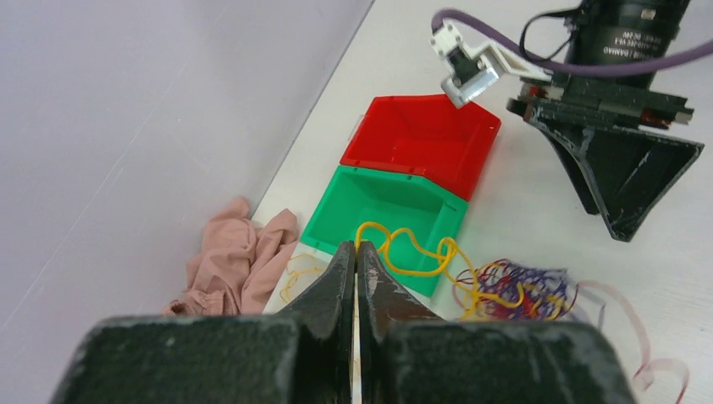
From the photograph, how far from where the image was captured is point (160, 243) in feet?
2.010

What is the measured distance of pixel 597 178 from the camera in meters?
0.243

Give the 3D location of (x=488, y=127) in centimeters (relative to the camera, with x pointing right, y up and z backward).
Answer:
(16.0, 9.6, -46.1)

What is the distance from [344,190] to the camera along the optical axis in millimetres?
529

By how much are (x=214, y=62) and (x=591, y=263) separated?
0.635 m

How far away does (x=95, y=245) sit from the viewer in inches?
21.39

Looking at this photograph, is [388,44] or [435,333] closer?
[435,333]

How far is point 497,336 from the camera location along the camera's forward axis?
0.032m

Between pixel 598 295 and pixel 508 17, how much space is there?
45.6 centimetres

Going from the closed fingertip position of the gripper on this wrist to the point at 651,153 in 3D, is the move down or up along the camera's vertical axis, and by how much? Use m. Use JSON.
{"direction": "up", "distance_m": 0.050}

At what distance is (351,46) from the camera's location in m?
0.805

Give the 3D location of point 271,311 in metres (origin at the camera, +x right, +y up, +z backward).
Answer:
(-0.116, -0.139, -0.463)

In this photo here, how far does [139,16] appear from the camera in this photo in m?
0.539

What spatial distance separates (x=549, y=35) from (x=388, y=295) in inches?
22.33

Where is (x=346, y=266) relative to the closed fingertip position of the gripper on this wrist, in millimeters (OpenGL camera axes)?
(-3, -1, 38)

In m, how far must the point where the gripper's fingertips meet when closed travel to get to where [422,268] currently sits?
0.271

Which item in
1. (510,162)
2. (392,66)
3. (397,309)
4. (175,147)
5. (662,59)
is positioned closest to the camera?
(397,309)

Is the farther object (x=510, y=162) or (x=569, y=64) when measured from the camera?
(x=510, y=162)

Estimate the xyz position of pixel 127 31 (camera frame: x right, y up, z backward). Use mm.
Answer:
(-347, 253, -530)

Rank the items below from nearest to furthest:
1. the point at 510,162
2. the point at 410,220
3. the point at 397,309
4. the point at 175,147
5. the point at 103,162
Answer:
the point at 397,309
the point at 510,162
the point at 410,220
the point at 103,162
the point at 175,147

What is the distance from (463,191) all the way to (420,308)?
36.8 centimetres

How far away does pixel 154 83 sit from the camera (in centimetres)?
56.7

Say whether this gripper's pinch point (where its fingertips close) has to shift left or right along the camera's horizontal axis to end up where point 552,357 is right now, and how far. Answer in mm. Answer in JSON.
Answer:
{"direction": "right", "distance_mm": 18}

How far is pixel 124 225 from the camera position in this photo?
568 mm

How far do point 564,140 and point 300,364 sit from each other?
249 millimetres

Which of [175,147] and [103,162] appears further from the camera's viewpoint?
[175,147]

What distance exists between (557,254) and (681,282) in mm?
99
